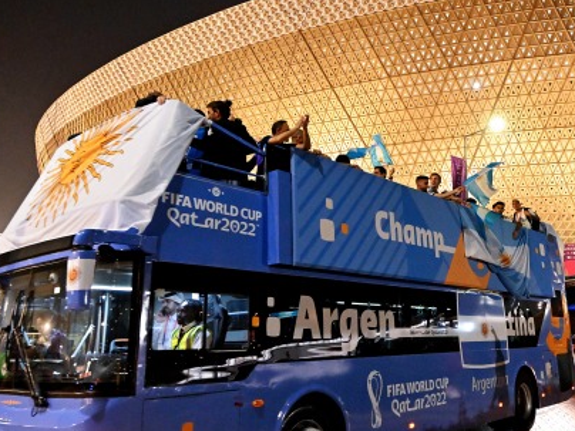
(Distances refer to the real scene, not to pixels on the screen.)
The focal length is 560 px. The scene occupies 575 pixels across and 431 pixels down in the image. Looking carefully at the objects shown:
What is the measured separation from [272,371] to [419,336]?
248 centimetres

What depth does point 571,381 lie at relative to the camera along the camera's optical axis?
10.2m

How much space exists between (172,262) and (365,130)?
4420cm

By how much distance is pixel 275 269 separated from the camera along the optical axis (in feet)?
18.3

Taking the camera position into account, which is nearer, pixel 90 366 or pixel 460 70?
pixel 90 366

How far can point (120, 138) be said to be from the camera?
5344 mm

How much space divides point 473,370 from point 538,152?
40028mm

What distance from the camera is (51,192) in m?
5.56

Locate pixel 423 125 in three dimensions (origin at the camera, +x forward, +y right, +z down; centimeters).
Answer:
(4520, 1133, -738)

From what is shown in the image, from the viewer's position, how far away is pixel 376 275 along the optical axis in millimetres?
6448

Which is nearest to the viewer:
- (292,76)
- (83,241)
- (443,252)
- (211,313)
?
(83,241)

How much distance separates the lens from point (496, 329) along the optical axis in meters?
8.37

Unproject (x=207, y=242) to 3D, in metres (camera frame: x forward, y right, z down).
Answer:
(5.06, -0.67, 0.24)

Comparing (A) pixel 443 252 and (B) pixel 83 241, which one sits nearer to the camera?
(B) pixel 83 241

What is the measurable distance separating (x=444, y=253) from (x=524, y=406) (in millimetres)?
3428

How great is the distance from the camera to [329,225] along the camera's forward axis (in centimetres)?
597

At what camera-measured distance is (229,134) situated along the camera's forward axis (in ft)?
18.4

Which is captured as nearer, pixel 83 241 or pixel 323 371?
pixel 83 241

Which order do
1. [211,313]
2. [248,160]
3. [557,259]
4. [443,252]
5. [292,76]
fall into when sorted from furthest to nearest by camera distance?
[292,76], [557,259], [443,252], [248,160], [211,313]

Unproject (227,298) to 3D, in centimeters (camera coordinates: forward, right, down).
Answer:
(512, -50, 73)

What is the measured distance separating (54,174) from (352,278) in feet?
10.4

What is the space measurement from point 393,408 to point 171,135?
3.98m

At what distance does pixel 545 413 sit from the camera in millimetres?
10882
